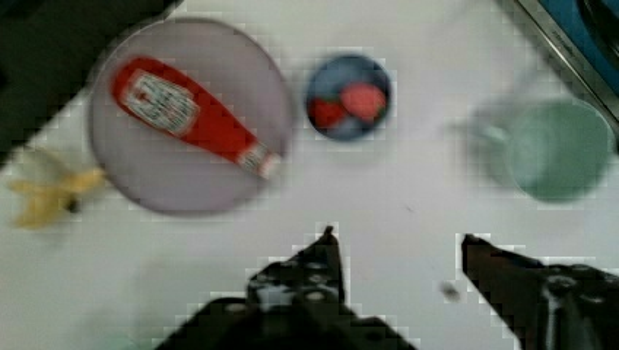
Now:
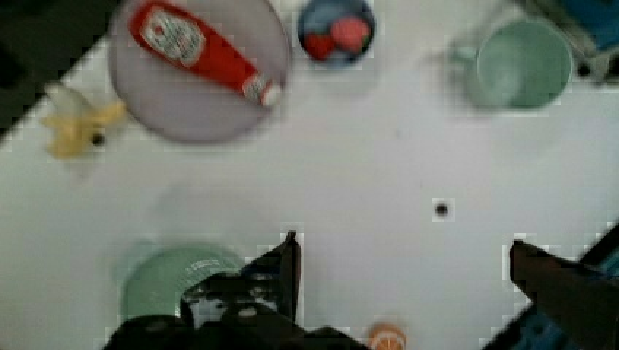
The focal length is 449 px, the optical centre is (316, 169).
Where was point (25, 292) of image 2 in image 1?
out of view
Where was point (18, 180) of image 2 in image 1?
out of view
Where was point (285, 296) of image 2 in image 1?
on the gripper
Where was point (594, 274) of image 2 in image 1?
on the gripper
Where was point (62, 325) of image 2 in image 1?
out of view
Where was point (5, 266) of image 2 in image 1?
out of view
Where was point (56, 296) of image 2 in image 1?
out of view
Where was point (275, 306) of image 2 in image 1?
on the gripper
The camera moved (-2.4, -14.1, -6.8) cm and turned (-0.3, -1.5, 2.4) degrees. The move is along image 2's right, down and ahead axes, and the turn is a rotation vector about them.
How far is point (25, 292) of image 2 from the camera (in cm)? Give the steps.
Same point in image 1: out of view, so can't triangulate
Depth ≈ 66.1 cm
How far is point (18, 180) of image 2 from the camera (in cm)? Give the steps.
Same point in image 1: out of view, so can't triangulate
Depth ≈ 66.2 cm
